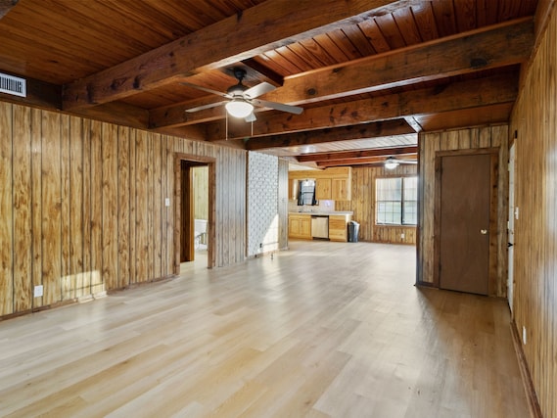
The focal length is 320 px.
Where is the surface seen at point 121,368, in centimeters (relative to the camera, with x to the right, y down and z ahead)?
(-128, 130, 257)

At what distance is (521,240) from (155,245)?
4.88m

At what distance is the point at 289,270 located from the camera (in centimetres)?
631

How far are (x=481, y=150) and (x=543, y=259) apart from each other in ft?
10.8

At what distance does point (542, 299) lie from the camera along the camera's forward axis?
206 cm

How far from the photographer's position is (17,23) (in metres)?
2.44

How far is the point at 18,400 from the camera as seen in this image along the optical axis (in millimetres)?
2130

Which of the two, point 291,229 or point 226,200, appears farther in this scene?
point 291,229

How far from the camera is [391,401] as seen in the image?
223cm

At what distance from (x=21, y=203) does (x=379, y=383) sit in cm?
419

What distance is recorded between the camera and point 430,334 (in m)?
3.38

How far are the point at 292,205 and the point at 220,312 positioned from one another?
8779 millimetres

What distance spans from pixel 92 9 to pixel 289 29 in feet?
4.76

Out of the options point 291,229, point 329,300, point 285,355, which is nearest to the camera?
point 285,355

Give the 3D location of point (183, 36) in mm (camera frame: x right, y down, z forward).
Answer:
(-816, -1472, 2720)

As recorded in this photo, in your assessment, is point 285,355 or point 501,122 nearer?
point 285,355

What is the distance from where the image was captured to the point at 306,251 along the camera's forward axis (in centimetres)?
886

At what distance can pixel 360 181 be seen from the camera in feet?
36.7

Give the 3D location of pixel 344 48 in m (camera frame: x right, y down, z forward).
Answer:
(0.59, -1.46, 2.95)

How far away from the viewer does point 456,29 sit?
104 inches

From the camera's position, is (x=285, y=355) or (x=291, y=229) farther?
(x=291, y=229)

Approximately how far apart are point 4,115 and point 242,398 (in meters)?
3.92

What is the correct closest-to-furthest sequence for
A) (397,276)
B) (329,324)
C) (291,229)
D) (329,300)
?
(329,324) → (329,300) → (397,276) → (291,229)
